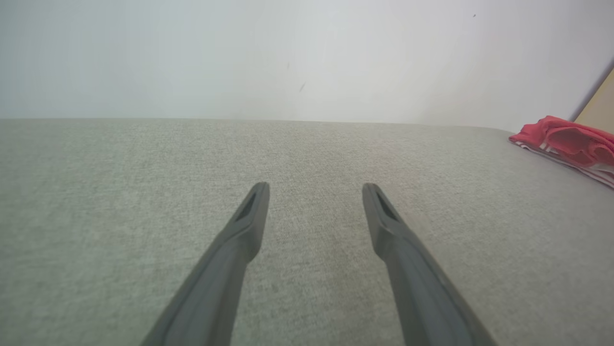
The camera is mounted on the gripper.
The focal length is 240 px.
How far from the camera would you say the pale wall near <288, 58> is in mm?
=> 427
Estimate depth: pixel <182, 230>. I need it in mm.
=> 118
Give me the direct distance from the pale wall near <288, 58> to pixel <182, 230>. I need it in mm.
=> 401
